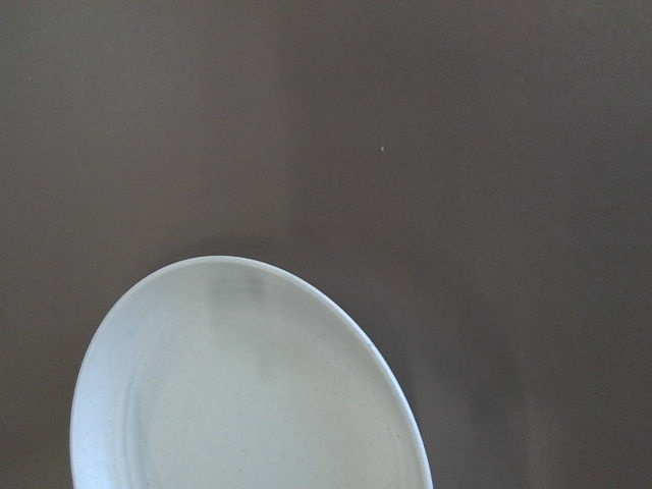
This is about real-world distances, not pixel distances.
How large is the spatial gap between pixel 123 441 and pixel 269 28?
0.23m

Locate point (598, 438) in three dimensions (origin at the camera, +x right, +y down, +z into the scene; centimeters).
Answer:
(10.2, 7.3, 17.6)

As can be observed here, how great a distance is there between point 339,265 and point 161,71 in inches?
6.12

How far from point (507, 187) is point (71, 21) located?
0.29m

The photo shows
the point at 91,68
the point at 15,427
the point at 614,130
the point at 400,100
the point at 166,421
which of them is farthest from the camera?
the point at 15,427

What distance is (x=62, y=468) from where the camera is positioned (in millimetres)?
300

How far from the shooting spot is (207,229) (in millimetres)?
254

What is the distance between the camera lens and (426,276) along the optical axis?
20.4 cm

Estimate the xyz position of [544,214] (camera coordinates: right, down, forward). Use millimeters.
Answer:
(85, -11, 185)

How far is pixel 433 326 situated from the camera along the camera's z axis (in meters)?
0.20

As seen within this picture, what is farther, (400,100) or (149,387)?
(149,387)

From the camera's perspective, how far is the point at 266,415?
0.23 metres

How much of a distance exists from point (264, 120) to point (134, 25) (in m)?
0.11

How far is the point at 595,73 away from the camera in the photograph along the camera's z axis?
17.9cm

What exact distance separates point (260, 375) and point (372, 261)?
0.261 ft

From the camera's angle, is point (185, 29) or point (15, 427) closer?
point (185, 29)

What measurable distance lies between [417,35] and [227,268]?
0.441 ft

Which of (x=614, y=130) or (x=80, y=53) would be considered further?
(x=80, y=53)

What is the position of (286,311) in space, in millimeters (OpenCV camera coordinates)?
(-19, 32, 219)

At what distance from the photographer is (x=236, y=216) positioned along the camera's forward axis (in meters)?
0.25

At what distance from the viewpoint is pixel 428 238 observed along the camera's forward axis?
204 mm

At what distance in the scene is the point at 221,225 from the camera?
250 millimetres

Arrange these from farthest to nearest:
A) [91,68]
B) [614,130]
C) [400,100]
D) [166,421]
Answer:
[91,68], [166,421], [400,100], [614,130]
